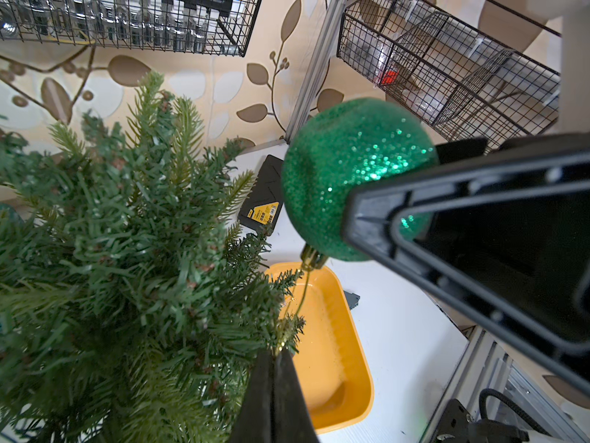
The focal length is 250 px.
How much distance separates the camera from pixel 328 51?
669mm

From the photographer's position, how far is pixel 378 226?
0.073 meters

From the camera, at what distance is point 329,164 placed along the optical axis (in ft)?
0.246

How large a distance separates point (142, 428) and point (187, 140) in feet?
0.503

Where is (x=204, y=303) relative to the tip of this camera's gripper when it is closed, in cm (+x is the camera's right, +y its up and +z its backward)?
(-3.2, 1.7, -1.0)

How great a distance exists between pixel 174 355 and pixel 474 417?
0.608 meters

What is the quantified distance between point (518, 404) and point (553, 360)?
2.309ft

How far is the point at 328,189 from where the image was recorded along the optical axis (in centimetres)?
7.6

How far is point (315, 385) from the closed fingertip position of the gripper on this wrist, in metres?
0.397

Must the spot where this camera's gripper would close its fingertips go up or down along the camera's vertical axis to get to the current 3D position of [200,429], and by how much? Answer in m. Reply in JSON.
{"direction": "down", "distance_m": 0.056}

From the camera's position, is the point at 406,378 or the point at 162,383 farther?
the point at 406,378

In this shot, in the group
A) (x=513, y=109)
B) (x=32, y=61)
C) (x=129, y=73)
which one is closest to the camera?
(x=32, y=61)

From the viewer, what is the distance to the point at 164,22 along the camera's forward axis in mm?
271

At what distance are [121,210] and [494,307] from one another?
130 mm

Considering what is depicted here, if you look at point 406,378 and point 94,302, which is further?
point 406,378

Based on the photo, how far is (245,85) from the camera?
1.962 feet

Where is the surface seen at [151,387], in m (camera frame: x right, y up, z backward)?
(-0.085, -0.091, -0.138)

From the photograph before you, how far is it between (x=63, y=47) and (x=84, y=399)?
1.473ft

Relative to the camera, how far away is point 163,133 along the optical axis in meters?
0.123

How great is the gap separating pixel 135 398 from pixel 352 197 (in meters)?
0.164

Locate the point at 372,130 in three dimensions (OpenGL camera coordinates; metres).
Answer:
(0.022, 0.025, -0.075)

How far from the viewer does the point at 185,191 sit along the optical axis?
127 mm

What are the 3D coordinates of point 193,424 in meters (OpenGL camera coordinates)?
(-0.056, -0.104, -0.131)

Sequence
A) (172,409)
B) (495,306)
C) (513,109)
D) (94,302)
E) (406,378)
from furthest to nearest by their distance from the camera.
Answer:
(406,378) → (513,109) → (172,409) → (94,302) → (495,306)

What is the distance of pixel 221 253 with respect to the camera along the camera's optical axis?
97mm

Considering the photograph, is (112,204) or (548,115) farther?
(548,115)

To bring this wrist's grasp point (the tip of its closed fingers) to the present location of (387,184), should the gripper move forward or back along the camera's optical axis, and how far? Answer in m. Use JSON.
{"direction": "back", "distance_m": 0.025}
